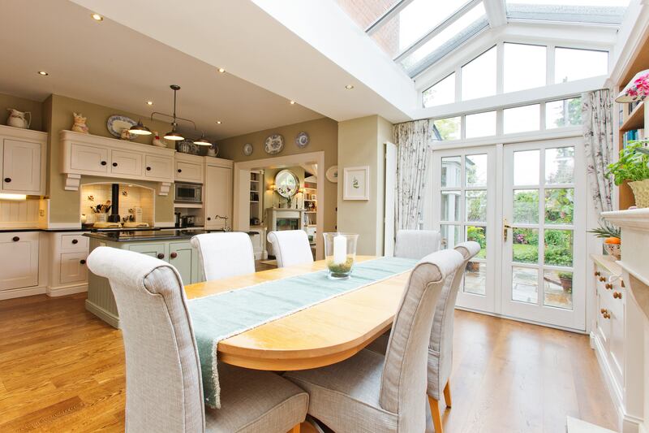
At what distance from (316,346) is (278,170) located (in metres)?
7.65

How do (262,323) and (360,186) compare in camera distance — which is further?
(360,186)

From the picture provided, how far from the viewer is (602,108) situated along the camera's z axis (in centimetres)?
284

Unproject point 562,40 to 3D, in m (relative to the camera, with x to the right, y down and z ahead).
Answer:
(2.39, -1.77, 3.12)

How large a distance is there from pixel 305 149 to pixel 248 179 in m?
1.79

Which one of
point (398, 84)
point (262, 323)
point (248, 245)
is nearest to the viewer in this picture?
point (262, 323)

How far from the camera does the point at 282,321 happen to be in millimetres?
1161

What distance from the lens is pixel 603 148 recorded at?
2809mm

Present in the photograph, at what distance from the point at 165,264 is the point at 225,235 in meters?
1.28

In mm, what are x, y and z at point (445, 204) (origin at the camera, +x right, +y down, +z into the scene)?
(1505, -151, 3852)

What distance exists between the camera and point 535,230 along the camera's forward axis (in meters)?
3.29

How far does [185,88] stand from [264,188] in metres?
4.20

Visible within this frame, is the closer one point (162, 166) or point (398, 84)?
point (398, 84)

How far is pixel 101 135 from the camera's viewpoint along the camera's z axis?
455 centimetres

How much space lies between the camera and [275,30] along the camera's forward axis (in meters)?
2.11

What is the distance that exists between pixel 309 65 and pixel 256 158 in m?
3.35

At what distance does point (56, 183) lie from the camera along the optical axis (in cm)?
413

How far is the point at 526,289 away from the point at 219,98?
4404mm

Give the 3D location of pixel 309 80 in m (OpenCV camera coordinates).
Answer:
(-0.14, -1.26, 2.89)

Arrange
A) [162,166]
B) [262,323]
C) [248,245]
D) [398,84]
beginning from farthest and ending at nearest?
[162,166] → [398,84] → [248,245] → [262,323]

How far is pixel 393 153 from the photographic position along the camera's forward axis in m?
3.96

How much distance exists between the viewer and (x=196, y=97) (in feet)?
13.7

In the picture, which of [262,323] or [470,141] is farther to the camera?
[470,141]
